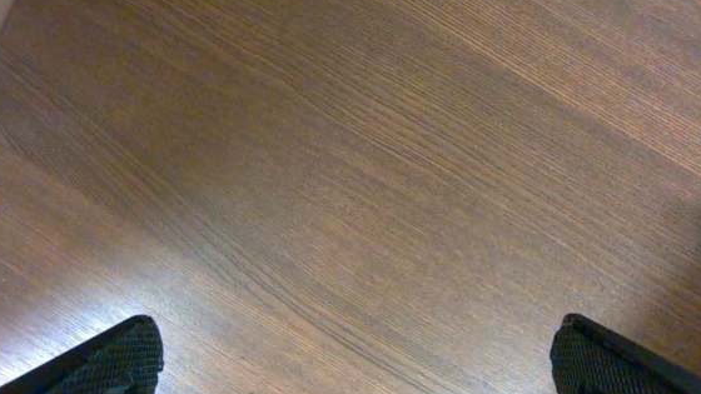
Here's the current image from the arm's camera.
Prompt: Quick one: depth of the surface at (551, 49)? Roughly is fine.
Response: about 13 inches

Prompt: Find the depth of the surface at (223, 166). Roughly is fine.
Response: about 14 inches

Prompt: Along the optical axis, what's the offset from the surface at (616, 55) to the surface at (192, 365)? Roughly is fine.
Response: about 2 inches

